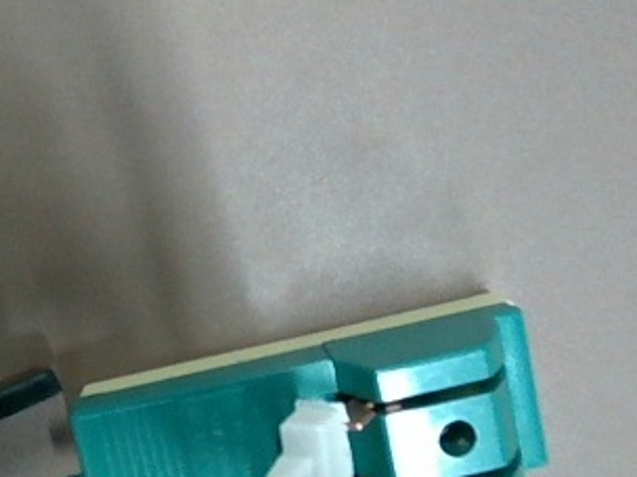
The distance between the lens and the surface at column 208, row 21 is 22.3 cm.
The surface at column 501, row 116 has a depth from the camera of 23.8 cm.
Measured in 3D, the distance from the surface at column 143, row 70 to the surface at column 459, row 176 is 9.4 cm.
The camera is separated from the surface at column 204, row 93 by 22.4 cm.
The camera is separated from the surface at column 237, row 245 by 22.9 cm.
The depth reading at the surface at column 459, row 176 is 23.8 cm.
